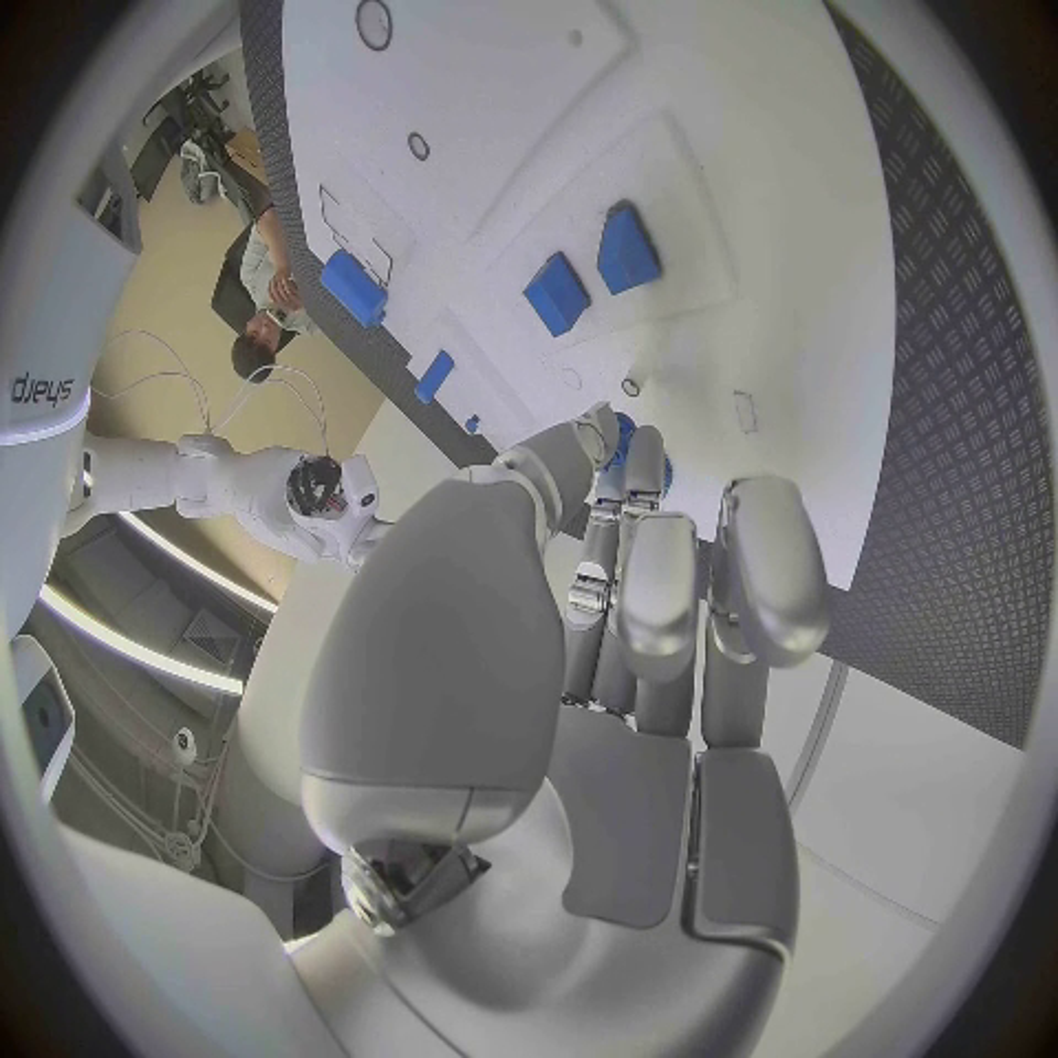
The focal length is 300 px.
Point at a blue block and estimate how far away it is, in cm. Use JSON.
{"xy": [556, 292], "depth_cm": 10.1}
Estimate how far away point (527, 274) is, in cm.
12.0
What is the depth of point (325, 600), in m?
1.20
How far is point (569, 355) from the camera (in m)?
0.16
